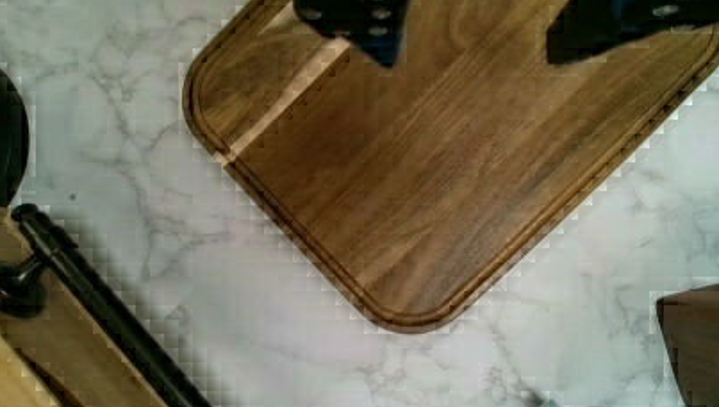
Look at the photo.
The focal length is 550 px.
[INFO] pixel of the cutting board: (441, 170)
